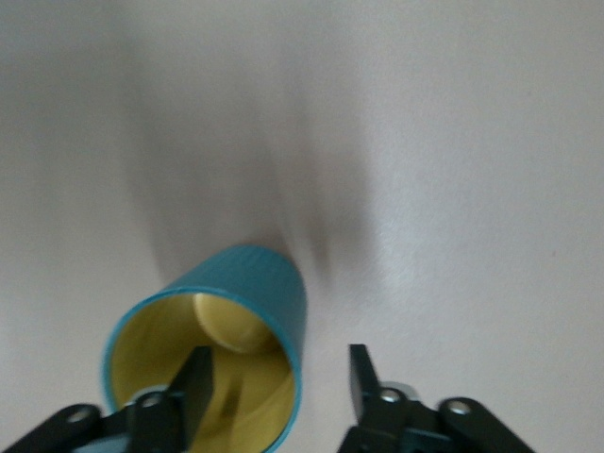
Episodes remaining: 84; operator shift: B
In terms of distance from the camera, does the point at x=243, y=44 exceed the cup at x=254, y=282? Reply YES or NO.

YES.

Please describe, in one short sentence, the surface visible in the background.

It is a plain, smooth, pale grey or off-white surface.

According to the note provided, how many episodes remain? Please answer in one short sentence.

There are 84 episodes remaining.

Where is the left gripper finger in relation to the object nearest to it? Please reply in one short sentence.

The left finger is in front of the open mouth of the blue and yellow cup.

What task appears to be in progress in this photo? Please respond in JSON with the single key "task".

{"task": "grasping a cup with a gripper"}

